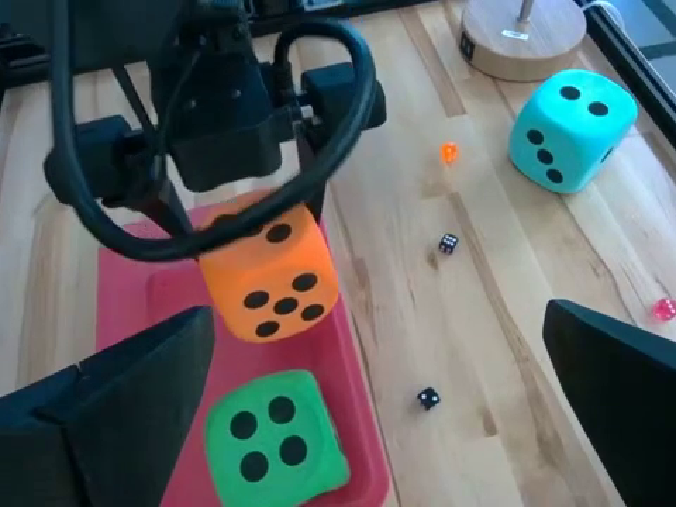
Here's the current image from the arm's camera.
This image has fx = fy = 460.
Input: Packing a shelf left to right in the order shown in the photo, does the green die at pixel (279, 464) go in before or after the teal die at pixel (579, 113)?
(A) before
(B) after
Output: A
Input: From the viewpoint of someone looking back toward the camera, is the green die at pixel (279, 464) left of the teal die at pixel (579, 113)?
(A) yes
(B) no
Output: B
